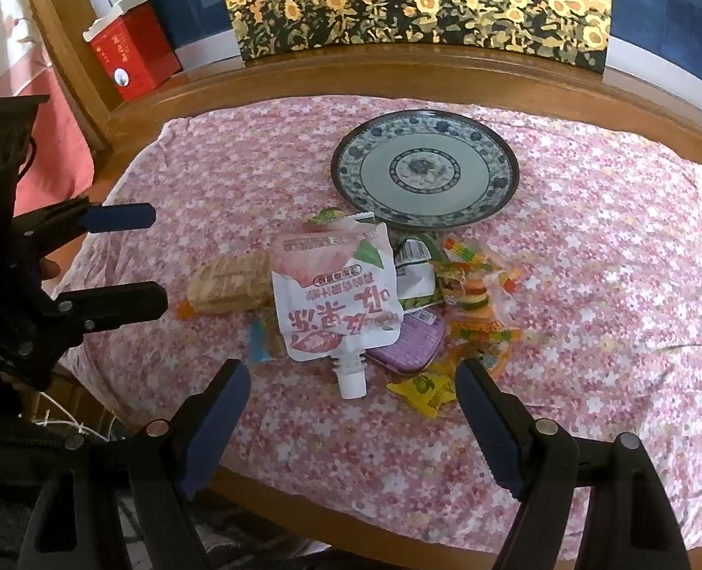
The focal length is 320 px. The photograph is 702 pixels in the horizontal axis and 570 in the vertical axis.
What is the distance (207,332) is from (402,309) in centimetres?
14.8

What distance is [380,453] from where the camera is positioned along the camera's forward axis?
6.01 inches

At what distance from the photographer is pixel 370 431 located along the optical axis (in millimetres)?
162

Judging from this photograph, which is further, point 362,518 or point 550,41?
point 550,41

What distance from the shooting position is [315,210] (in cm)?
27.9

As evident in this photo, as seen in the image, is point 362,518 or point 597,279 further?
point 597,279

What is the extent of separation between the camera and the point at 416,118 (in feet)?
1.03

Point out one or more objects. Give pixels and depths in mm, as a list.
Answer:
- purple packet (412,339): 190 mm
- blue-and-white plate (423,170): 284 mm
- cloth (613,292): 182 mm
- sunflower painting (415,6): 254 mm
- pink spouted pouch (335,292): 171 mm
- orange cracker pack (228,284): 223 mm

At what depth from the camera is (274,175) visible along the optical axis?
0.32 m

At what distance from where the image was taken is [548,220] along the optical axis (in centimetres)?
22.9

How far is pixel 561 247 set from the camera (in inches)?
8.42

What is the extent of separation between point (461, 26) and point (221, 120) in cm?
35.3

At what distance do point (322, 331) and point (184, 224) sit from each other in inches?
9.05

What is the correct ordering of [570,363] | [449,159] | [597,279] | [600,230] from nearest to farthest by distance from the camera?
[570,363] → [597,279] → [600,230] → [449,159]

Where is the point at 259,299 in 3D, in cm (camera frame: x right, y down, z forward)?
(-6.3, 1.0, 21.6)

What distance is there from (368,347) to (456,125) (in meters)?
0.26

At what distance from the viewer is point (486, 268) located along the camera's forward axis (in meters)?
0.17

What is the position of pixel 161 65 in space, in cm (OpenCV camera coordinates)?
(-38.1, -43.4, 44.1)
